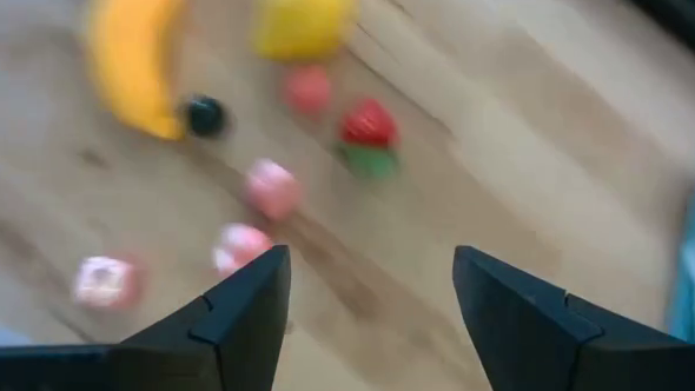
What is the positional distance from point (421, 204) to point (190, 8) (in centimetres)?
17.8

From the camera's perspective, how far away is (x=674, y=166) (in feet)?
0.74

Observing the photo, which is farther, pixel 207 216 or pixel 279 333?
pixel 207 216

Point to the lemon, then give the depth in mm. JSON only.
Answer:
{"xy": [304, 17], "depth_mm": 194}

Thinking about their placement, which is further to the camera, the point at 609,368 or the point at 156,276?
the point at 156,276

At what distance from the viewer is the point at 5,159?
8.77 inches

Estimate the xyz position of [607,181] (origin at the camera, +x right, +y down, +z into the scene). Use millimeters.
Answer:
(152, -8, 224)

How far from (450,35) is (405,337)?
17.8 centimetres

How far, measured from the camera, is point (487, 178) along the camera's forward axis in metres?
0.22

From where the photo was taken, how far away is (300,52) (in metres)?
0.21

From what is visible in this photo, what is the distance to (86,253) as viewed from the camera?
22.2cm

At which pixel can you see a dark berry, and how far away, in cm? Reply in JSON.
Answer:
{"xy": [204, 116], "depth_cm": 20.6}

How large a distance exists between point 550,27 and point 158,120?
0.23 m

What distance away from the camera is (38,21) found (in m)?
0.22

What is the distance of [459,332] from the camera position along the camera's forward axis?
222 mm

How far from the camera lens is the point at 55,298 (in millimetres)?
221

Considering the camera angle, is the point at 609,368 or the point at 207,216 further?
the point at 207,216

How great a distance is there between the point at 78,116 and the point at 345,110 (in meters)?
0.16

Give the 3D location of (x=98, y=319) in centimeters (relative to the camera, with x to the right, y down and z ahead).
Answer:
(-14.5, 7.2, 22.1)
